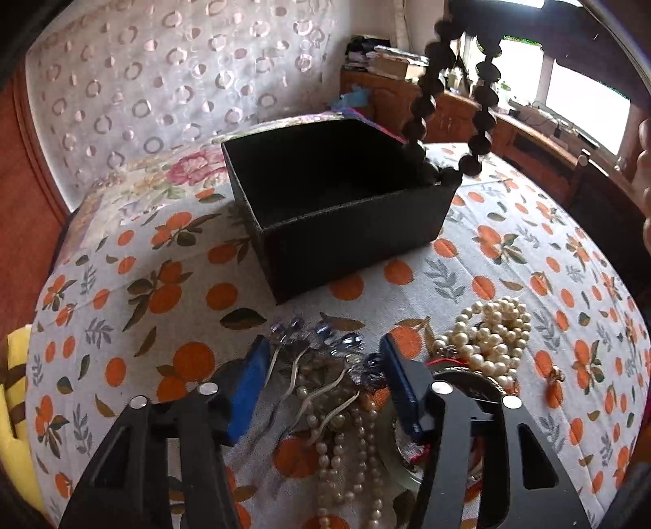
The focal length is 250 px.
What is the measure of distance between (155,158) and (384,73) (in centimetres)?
157.0

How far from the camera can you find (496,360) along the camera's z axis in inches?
4.10

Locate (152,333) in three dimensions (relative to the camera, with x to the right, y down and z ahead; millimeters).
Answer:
(-110, 36, 129)

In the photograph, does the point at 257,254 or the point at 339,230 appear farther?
the point at 257,254

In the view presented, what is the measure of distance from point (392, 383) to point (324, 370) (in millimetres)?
38

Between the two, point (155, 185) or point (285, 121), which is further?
point (285, 121)

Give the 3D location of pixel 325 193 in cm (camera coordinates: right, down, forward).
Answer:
(0.0, -7.5, 21.6)

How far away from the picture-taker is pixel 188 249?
0.173 m

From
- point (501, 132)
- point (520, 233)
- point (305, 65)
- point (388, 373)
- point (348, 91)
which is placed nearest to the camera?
point (388, 373)

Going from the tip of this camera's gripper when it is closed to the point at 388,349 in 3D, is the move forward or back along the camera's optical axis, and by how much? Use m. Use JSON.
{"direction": "back", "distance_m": 0.026}

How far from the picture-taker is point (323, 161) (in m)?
0.212

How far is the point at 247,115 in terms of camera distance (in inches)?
62.37

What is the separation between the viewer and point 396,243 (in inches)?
6.10

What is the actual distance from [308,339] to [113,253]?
20.5 cm

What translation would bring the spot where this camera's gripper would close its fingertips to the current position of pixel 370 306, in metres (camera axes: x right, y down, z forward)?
(0.027, -0.017, 0.014)

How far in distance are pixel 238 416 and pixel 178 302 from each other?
104 millimetres

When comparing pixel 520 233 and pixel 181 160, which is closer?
pixel 520 233

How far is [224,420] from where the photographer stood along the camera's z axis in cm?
6.6

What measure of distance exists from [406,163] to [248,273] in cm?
14.0

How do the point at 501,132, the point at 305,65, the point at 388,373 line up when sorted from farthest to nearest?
the point at 305,65 → the point at 501,132 → the point at 388,373

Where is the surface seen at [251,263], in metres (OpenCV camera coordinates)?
(-0.050, -0.009, 0.164)

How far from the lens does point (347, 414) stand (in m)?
0.105

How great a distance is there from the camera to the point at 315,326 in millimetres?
137

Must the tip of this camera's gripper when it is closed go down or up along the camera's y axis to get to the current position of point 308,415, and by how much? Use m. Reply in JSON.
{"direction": "down", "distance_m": 0.031}

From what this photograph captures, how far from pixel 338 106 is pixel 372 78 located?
0.375 m

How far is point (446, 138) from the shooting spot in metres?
1.184

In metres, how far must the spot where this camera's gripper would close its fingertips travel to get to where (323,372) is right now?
0.017
